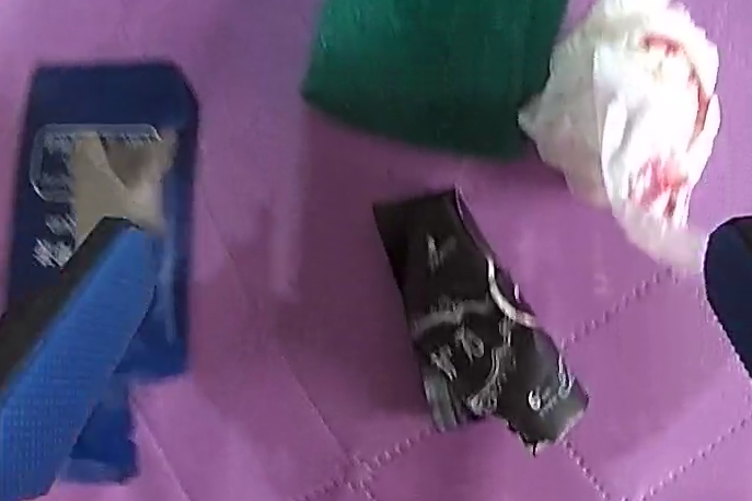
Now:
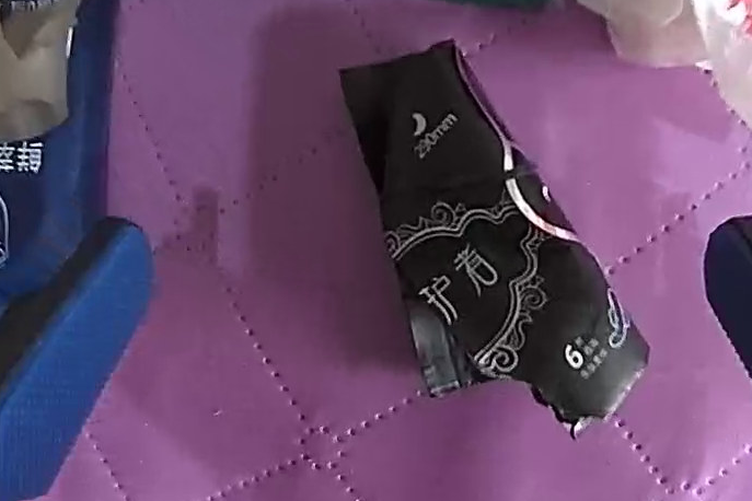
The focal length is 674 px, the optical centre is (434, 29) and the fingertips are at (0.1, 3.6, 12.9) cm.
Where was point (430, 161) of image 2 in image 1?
[438, 272]
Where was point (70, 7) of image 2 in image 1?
[166, 151]
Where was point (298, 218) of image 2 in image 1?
[340, 307]
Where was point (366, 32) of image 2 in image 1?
[392, 175]
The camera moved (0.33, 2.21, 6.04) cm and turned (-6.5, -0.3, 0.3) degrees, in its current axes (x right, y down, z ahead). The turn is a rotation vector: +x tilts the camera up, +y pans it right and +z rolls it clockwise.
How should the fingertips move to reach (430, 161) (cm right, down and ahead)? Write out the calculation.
Match in image 1: (438, 272)
Lens distortion: too large to triangulate
Estimated depth ~ 12.7 cm
Right of the camera = (x - centre x) * depth / focal length = (430 - 434) * 12.7 / 674 = -0.1 cm
Down from the camera = (y - centre y) * depth / focal length = (161 - 29) * 12.7 / 674 = 2.5 cm
Offset = (right, down, depth) - fingertips = (-0.1, 2.5, 12.7) - (0.1, 3.6, 12.9) = (-0.2, -1.1, -0.2) cm
Between the fingers? maybe
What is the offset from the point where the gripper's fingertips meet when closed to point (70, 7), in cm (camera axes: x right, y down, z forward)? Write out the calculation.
Match in image 1: (166, 151)
Lens distortion: too large to triangulate
Estimated depth ~ 15.0 cm
Right of the camera ~ -9.0 cm
Down from the camera ~ -0.5 cm
Offset = (right, down, depth) - fingertips = (-9.0, -0.5, 15.0) - (0.1, 3.6, 12.9) = (-9.1, -4.1, 2.1) cm
Between the fingers? no
